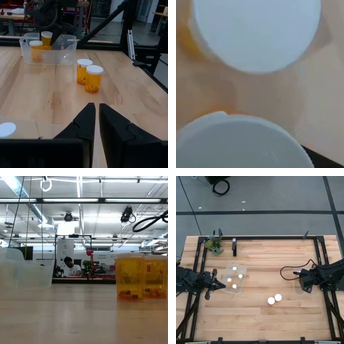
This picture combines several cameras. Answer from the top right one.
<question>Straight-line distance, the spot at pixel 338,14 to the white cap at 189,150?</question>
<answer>15.5 centimeters</answer>
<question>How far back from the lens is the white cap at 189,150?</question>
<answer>6.4 centimeters</answer>
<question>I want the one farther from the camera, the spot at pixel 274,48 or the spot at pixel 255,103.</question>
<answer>The spot at pixel 255,103</answer>
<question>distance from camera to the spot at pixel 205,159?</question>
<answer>6.5 centimeters</answer>
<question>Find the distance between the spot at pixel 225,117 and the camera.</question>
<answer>6.8 centimeters</answer>
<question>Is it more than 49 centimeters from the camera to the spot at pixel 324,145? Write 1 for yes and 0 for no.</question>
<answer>0</answer>
